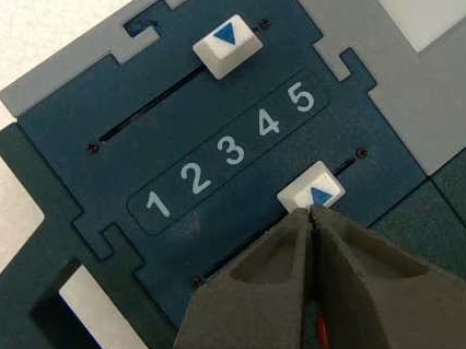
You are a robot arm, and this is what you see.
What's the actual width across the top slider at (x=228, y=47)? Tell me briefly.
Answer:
Side to side, the width of the top slider at (x=228, y=47) is about 0.7in.
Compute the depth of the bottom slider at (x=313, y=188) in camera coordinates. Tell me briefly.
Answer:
The estimated depth of the bottom slider at (x=313, y=188) from the camera is 6.1in.
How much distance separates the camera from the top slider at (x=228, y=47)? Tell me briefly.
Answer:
The depth of the top slider at (x=228, y=47) is 5.8in.
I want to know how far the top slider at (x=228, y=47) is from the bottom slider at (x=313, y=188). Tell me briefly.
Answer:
Between the top slider at (x=228, y=47) and the bottom slider at (x=313, y=188), the distance is 2.1in.
